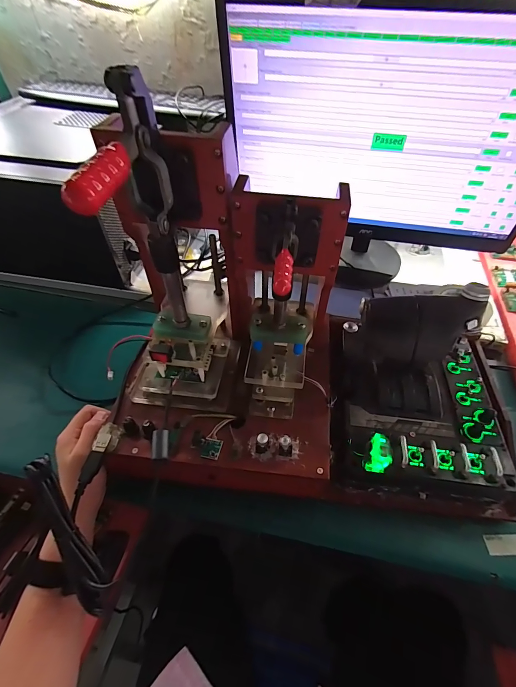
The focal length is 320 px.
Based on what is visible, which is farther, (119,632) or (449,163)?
(119,632)

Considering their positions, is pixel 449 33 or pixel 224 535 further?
pixel 224 535

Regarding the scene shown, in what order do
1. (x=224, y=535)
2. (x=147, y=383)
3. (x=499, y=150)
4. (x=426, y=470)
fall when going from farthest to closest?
(x=224, y=535)
(x=499, y=150)
(x=147, y=383)
(x=426, y=470)

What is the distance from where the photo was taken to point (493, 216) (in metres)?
0.520

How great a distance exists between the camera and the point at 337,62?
0.442 metres

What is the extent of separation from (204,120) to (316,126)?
248 millimetres

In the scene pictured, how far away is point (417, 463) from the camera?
0.337 meters

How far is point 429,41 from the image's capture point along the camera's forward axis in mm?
406

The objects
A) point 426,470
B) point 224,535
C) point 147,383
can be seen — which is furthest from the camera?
point 224,535

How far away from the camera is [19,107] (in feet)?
2.280

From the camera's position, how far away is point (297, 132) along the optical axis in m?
0.519

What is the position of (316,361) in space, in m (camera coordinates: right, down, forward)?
(0.079, 0.027, 0.426)

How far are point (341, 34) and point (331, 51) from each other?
0.020 meters

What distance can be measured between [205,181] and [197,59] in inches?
23.54

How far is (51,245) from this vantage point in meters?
0.658

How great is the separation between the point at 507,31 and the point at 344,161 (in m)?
0.223

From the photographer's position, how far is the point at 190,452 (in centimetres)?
34.5

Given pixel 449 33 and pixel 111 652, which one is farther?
pixel 111 652

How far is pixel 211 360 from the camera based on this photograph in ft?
1.304

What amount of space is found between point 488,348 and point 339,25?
0.503 m

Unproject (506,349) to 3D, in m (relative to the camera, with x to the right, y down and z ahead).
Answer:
(0.410, 0.012, 0.507)

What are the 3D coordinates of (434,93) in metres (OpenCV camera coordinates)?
(0.240, -0.336, 0.439)

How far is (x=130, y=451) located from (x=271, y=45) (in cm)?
54.1
